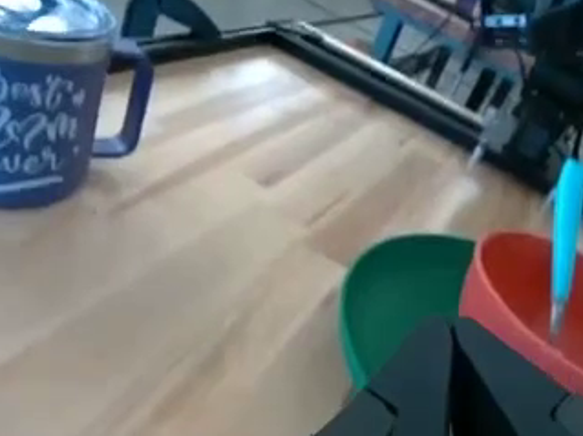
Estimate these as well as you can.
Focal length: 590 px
**Question:** Next, the distance between pixel (233, 228) and pixel (46, 329). Answer in meters.
**Answer:** Around 0.146 m

**Question:** Next, the distance between pixel (72, 256) and pixel (99, 145). Answer in meters.
**Answer:** Around 0.102 m

**Question:** Next, the distance between pixel (105, 343) and pixel (540, 274). Answer in meters.
**Answer:** Around 0.267 m

**Question:** What distance is pixel (105, 343) from the camera at, in meters?
**Answer:** Around 0.309 m

**Question:** How far off is pixel (233, 228) from whoever took this picture, in meters?
**Answer:** Around 0.423 m

